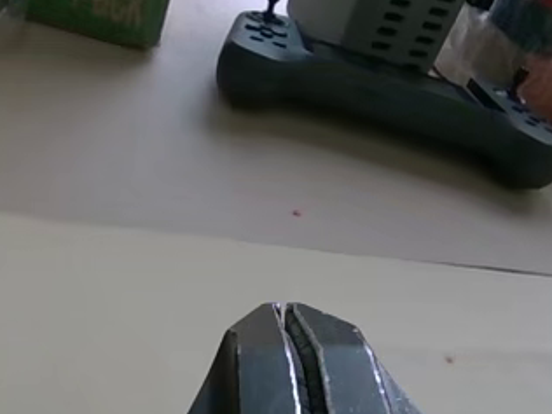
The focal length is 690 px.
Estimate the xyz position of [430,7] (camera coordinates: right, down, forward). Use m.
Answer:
(0.084, -0.109, 0.400)

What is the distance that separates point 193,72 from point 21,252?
0.666ft

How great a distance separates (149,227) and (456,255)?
5.81 inches

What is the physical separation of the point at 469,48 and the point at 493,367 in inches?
11.83

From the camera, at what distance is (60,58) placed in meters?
0.37

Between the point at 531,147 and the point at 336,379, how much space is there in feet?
1.17

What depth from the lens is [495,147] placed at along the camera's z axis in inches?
15.95

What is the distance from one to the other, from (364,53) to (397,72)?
0.080 ft

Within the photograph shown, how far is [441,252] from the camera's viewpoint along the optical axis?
1.073ft

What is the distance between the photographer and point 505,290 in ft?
1.04

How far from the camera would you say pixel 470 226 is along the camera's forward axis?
14.15 inches

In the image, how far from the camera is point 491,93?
1.405ft

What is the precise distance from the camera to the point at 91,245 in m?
0.25

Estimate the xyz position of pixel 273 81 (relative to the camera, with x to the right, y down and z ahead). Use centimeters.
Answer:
(-0.2, -6.6, 37.5)

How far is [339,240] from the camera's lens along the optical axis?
12.07 inches

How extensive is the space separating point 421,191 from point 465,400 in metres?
0.15

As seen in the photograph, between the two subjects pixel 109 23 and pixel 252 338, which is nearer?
pixel 252 338

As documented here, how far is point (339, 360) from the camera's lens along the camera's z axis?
0.08m

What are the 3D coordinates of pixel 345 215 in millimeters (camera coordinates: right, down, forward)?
(32, 5, 327)
